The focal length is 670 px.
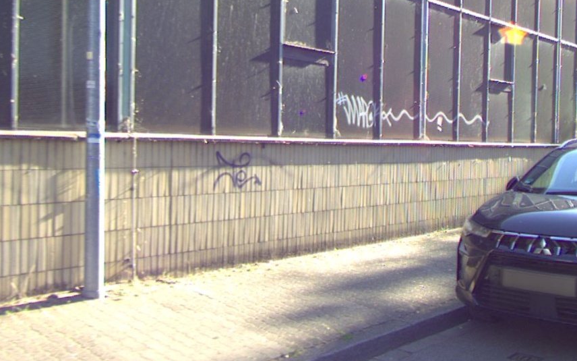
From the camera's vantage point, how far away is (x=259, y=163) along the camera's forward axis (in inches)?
271

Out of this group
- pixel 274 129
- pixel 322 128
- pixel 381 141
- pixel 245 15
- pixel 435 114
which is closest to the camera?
pixel 245 15

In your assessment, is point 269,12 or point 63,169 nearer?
point 63,169

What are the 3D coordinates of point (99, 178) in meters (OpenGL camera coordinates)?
(-1.49, 0.01, -5.17)

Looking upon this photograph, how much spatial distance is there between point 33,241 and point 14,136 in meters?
0.79

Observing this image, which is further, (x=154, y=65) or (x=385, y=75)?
(x=385, y=75)

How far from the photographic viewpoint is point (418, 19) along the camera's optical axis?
915 cm

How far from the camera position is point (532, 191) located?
5.96 m

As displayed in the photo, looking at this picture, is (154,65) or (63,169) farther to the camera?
(154,65)

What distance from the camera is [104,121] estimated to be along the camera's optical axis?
515cm

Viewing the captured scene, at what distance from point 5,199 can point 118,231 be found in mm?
1067

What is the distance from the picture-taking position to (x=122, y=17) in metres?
5.63

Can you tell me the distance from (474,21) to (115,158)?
6.89 m

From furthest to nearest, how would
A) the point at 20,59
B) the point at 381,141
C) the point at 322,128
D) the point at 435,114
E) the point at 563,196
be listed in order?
the point at 435,114 > the point at 381,141 > the point at 322,128 > the point at 563,196 > the point at 20,59

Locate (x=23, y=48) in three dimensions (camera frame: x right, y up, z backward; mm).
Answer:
(-2048, 978, -4978)

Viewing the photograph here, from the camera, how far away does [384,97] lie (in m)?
8.79

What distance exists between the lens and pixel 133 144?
224 inches

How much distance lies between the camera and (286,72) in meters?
7.18

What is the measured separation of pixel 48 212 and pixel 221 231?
189 centimetres

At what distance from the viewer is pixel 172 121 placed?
6.15 m

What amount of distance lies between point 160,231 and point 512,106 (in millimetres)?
7727

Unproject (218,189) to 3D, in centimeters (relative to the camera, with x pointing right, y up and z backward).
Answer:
(-69, -8, -647)

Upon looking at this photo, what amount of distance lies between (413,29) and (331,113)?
2.10 m
